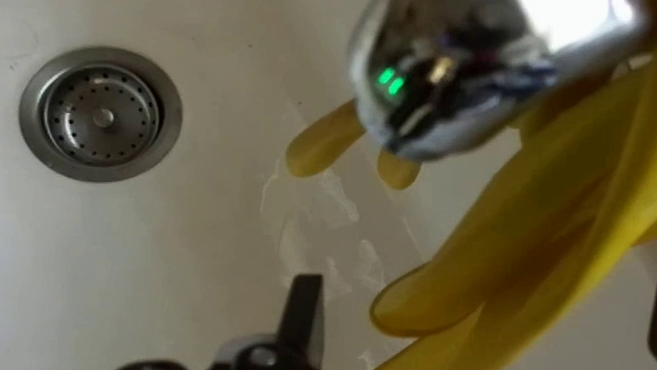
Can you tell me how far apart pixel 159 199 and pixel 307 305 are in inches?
13.53

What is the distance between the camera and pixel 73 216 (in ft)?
1.452

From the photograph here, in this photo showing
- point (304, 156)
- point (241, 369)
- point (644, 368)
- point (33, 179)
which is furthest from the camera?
point (33, 179)

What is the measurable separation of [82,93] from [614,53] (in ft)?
1.500

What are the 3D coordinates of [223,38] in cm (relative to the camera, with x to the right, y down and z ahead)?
(-8.4, -11.8, 51.4)

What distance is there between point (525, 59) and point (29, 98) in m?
0.457

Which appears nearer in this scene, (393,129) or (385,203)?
(393,129)

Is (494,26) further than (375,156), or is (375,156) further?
(375,156)

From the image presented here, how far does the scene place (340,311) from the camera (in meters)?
0.448

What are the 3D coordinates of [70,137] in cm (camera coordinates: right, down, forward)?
(-19.1, -3.4, 47.4)

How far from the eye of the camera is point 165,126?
484mm

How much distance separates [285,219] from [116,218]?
12.0 centimetres

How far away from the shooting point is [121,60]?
1.628 ft

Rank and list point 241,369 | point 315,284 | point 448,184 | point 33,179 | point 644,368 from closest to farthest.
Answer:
point 241,369
point 315,284
point 644,368
point 33,179
point 448,184

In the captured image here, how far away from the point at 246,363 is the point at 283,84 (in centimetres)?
41.1

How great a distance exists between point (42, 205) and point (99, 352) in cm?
11.2

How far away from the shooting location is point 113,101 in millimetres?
491

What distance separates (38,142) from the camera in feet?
1.517

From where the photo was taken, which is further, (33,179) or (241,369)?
(33,179)

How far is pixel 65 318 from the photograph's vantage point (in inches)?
16.30

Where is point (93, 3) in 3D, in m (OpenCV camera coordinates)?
(-0.181, -0.139, 0.501)

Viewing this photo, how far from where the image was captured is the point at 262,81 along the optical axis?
50.5cm

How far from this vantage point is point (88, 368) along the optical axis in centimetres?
40.5
